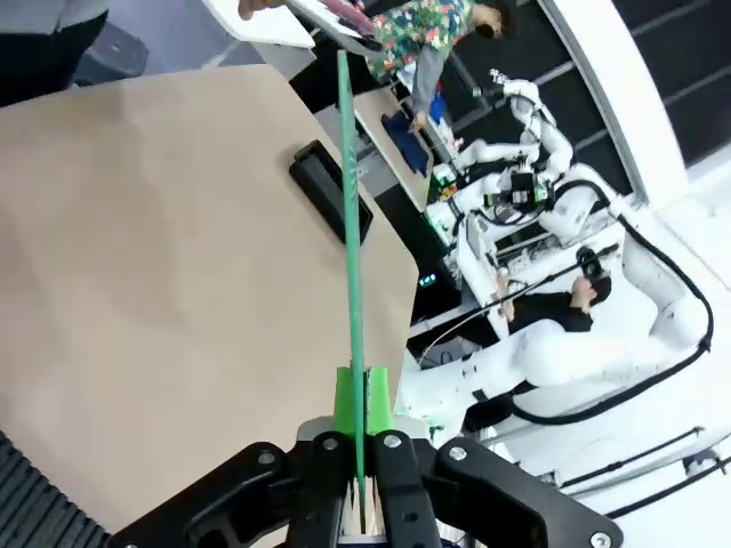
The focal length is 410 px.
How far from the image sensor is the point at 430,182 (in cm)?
235.1

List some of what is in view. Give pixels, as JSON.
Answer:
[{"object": "PCB", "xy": [346, 193]}]

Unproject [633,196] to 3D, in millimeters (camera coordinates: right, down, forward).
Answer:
(3210, -998, 4152)

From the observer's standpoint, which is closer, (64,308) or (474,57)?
(64,308)

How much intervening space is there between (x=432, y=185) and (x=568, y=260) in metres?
2.673

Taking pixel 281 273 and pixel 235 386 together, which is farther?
pixel 281 273

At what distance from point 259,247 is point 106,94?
0.888 feet

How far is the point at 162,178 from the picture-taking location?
1.335 feet

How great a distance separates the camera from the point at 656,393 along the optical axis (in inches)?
95.85

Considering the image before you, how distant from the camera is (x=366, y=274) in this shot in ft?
2.386

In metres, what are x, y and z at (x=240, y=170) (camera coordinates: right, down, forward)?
(-0.171, -0.151, 0.541)

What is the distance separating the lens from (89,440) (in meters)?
0.229

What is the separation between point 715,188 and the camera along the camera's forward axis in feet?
10.882

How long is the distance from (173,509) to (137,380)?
0.251 m

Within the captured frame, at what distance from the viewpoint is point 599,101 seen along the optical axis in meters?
3.743

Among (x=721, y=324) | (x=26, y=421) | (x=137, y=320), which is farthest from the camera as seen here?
(x=721, y=324)

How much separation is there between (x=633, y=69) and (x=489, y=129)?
1.814 metres

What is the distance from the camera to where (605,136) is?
3.949 metres
